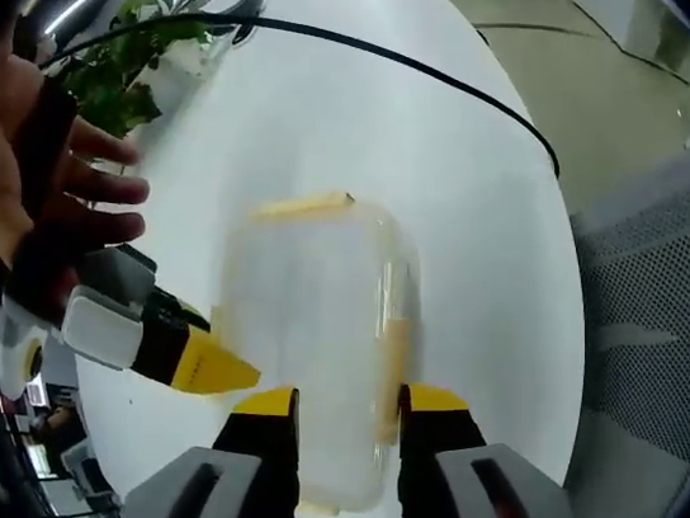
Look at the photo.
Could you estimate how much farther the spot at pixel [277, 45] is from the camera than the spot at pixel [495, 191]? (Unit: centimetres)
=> 15.5 centimetres
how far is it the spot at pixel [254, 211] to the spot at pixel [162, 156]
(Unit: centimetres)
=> 31.1 centimetres
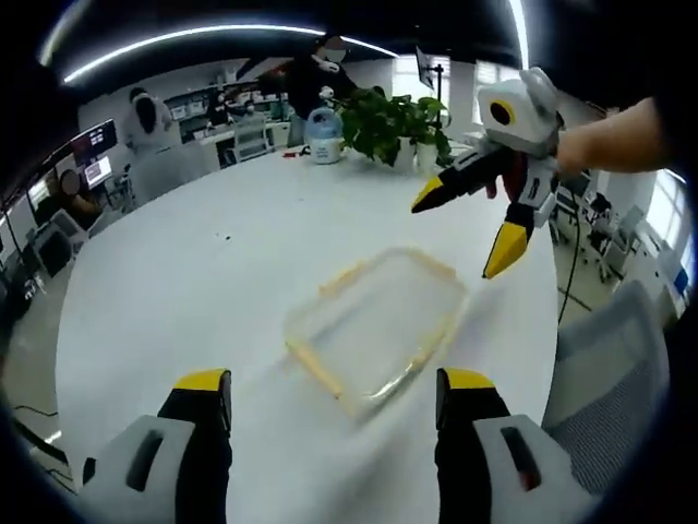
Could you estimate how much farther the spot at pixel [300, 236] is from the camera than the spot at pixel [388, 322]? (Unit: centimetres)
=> 14.8 centimetres
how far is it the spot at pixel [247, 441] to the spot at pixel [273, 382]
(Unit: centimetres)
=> 7.2 centimetres
